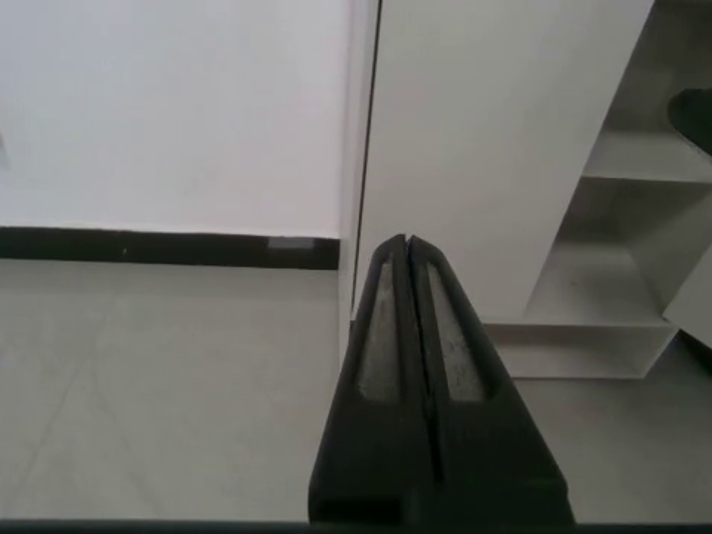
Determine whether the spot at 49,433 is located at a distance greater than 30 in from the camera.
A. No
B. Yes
A. No
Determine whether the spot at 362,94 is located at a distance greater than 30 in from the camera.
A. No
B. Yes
A. No
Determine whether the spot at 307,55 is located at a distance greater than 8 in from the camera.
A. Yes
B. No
A. Yes
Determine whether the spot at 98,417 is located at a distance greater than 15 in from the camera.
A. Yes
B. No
A. Yes
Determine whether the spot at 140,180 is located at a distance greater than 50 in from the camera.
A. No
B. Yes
A. No
